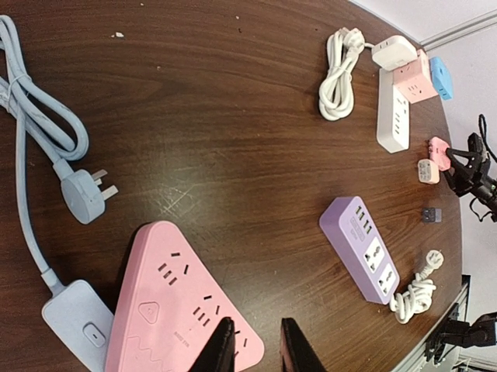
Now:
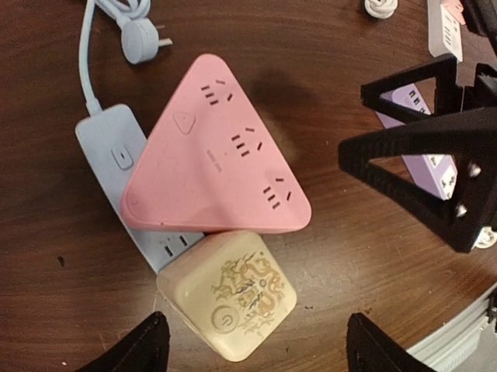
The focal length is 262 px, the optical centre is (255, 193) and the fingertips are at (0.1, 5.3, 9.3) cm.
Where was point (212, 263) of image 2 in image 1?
out of view
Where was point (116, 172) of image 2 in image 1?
[93, 350]
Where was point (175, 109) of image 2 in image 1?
[140, 301]
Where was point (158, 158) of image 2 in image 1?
[135, 352]
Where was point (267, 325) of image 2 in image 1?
out of view
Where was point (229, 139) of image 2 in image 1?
[191, 314]
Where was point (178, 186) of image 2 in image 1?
[158, 370]
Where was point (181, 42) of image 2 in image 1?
[126, 184]
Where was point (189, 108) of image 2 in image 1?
[151, 296]
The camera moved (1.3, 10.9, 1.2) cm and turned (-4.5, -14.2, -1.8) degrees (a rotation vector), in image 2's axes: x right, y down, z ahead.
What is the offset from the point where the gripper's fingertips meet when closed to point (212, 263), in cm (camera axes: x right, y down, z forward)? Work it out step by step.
Match in image 1: out of view, so can't triangulate
Estimated depth ≈ 12.2 cm
Right of the camera = (x − centre x) × depth / focal length = (212 − 255) × 12.2 / 262 = -2.0 cm
Down from the camera = (y − centre y) × depth / focal length = (263 − 193) × 12.2 / 262 = 3.3 cm
Offset = (right, down, depth) − fingertips = (-2.0, 3.3, 12.2) − (0.1, 5.3, 9.3) = (-2.1, -2.0, 2.9) cm
Between the fingers? no
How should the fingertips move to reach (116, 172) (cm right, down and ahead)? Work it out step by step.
Match in image 1: (93, 350)
Lens distortion: too large to triangulate
Estimated depth ≈ 15.6 cm
Right of the camera ≈ -9.1 cm
Down from the camera ≈ -1.4 cm
Offset = (right, down, depth) − fingertips = (-9.1, -1.4, 15.6) − (0.1, 5.3, 9.3) = (-9.2, -6.7, 6.3) cm
Between the fingers? no
